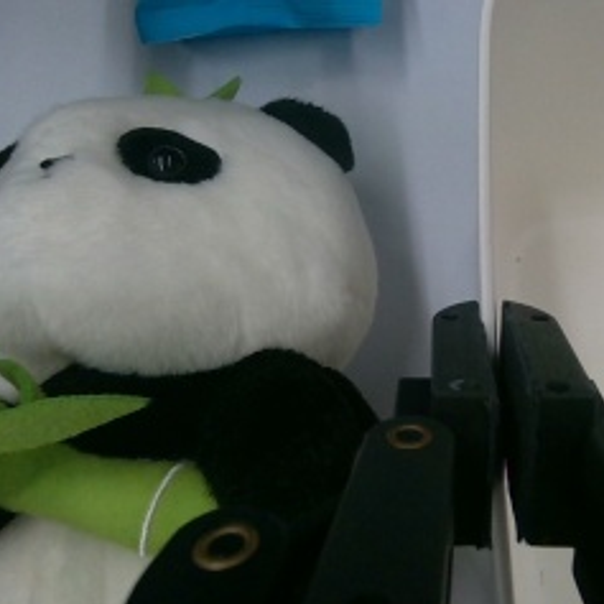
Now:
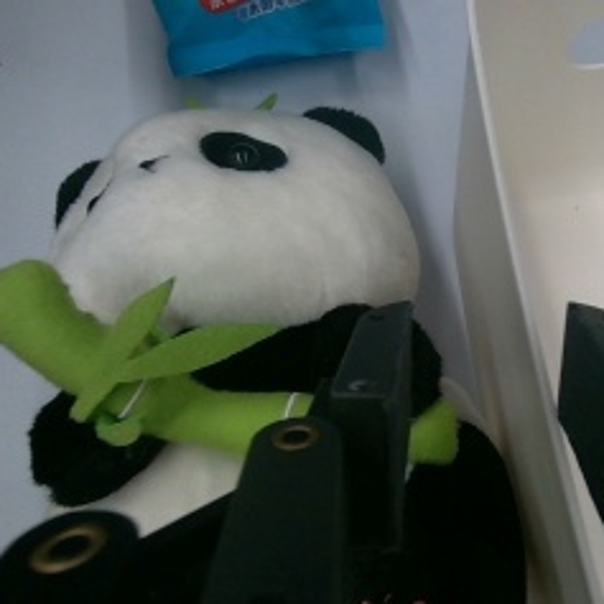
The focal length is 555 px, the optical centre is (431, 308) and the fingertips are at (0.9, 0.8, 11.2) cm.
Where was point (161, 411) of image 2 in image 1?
[2, 485]
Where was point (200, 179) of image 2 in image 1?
[100, 191]
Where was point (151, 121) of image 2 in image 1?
[66, 108]
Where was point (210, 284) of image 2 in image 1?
[98, 320]
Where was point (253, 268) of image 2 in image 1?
[152, 305]
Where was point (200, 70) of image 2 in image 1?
[170, 37]
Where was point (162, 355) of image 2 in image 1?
out of view
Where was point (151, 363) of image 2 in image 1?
out of view
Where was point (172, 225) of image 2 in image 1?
[54, 248]
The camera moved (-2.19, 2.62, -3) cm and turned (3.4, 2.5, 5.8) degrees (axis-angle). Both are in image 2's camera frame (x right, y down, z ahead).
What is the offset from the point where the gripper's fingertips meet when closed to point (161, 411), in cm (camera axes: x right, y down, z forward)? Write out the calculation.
Match in image 1: (2, 485)
Lens distortion: small
Corrected for the turn = (2, 485) rotated by (-3.4, -2.5, -5.8) degrees = (-26, 576)
Disparity in x = -26 − 161 = -187 px
Pixels from centre = -26 − 431 = -457 px
Depth = (focal length × move right − pixels from centre × move ahead) ÷ disparity = (555 × (-2.19) − (-457) × (-3)) ÷ (-187) = (-1215.45 − 1371) ÷ (-187) = -2586.45 ÷ (-187) = 13.8 cm
Right of the camera = (x − centre x) × depth ÷ focal length = (161 − 431) × 13.8 ÷ 555 = -6.7 cm
Down from the camera = (y − centre y) × depth ÷ focal length = (411 − 308) × 13.8 ÷ 555 = 2.6 cm
From the fingertips = (right, down, depth) − fingertips = (-6.7, 2.6, 13.8) − (0.9, 0.8, 11.2) = (-7.6, 1.8, 2.6) cm
If I closed now, would that point be between the fingertips? no
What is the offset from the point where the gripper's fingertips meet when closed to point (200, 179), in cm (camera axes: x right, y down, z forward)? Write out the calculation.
Match in image 1: (100, 191)
Lens distortion: small
Corrected for the turn = (100, 191) rotated by (-3.4, -2.5, -5.8) degrees = (61, 258)
Disparity in x = 61 − 200 = -139 px
Pixels from centre = 61 − 431 = -370 px
Depth = (focal length × move right − pixels from centre × move ahead) ÷ disparity = (555 × (-2.19) − (-370) × (-3)) ÷ (-139) = (-1215.45 − 1110) ÷ (-139) = -2325.45 ÷ (-139) = 16.7 cm
Right of the camera = (x − centre x) × depth ÷ focal length = (200 − 431) × 16.7 ÷ 555 = -7.0 cm
Down from the camera = (y − centre y) × depth ÷ focal length = (179 − 308) × 16.7 ÷ 555 = -3.9 cm
From the fingertips = (right, down, depth) − fingertips = (-7.0, -3.9, 16.7) − (0.9, 0.8, 11.2) = (-7.9, -4.7, 5.5) cm
If I closed now, would that point be between the fingertips? no
